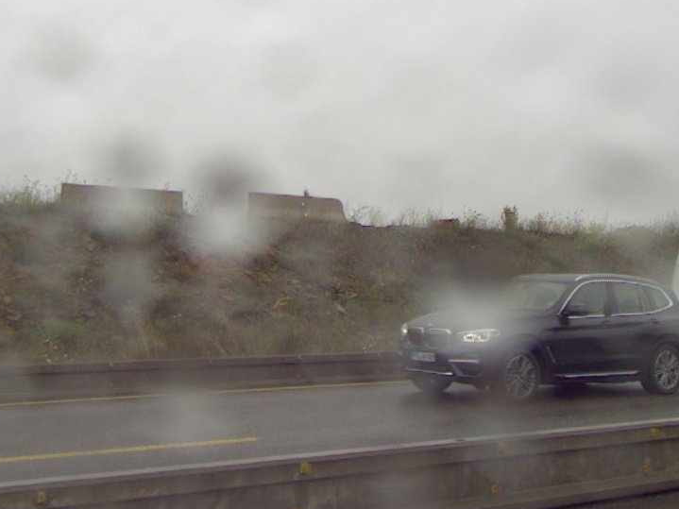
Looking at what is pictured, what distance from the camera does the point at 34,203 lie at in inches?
794

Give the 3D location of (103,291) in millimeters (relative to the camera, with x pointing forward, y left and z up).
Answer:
(19260, 4981, -736)

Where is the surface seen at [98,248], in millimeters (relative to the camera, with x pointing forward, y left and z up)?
(20304, 5356, 125)

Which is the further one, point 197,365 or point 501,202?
point 501,202

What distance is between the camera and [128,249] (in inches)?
815

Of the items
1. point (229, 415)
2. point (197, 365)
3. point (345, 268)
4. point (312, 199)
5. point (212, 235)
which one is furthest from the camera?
point (312, 199)

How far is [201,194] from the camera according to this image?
2376 centimetres

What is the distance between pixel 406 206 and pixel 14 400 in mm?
20276

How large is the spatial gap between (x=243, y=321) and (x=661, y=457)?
14198mm

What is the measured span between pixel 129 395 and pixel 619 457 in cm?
647

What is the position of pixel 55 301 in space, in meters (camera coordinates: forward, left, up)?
(18.38, 5.76, -0.91)

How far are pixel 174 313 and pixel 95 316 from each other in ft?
5.41

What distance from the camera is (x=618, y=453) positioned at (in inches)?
270

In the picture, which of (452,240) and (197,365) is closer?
(197,365)

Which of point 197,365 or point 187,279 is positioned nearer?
point 197,365

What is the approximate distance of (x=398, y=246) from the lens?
92.3 ft

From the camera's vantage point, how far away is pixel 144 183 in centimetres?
2648

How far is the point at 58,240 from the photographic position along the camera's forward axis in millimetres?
19802

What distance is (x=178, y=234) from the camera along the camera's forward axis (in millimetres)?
21560

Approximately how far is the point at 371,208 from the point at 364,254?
3161mm

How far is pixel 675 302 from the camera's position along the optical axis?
14565 millimetres

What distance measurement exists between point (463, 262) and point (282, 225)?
6133 mm

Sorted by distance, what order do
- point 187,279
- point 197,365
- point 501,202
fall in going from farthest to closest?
point 501,202 → point 187,279 → point 197,365
